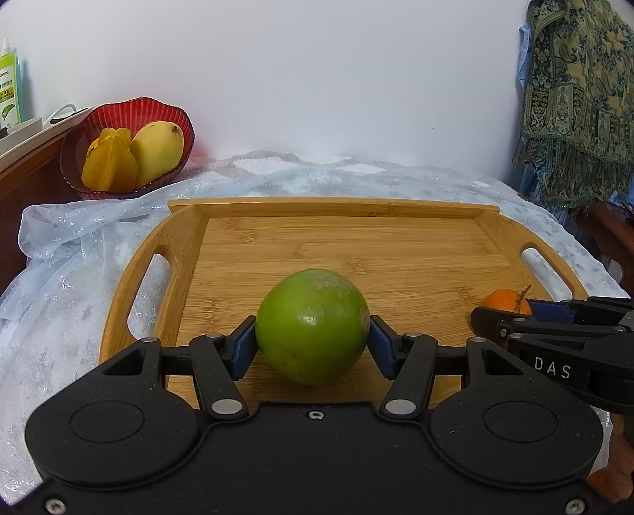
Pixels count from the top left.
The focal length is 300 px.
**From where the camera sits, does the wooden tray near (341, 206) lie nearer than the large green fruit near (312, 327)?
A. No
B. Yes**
A.

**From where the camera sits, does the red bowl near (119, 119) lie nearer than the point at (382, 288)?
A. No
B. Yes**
A.

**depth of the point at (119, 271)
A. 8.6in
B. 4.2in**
A.

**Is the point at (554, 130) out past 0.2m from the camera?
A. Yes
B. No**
A.

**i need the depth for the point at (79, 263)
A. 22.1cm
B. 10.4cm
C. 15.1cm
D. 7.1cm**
A.

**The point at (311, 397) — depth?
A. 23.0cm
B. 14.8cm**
B.

